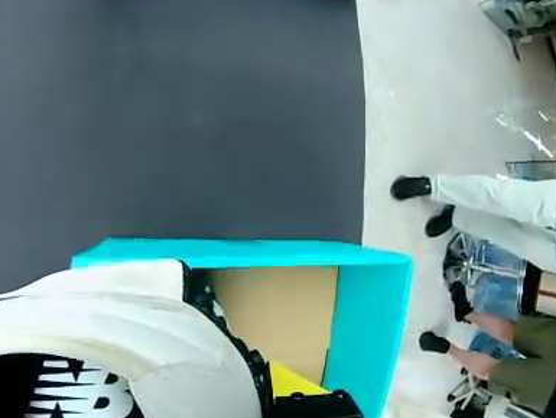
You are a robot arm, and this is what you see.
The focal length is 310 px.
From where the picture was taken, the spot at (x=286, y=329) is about 0.37 m away.
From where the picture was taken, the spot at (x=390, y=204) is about 1.41 m away.
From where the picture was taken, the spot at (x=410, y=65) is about 1.49 m away.
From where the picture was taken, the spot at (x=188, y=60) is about 0.33 m away.
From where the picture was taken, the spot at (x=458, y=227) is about 1.44 m away.
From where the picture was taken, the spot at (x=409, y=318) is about 1.49 m away.
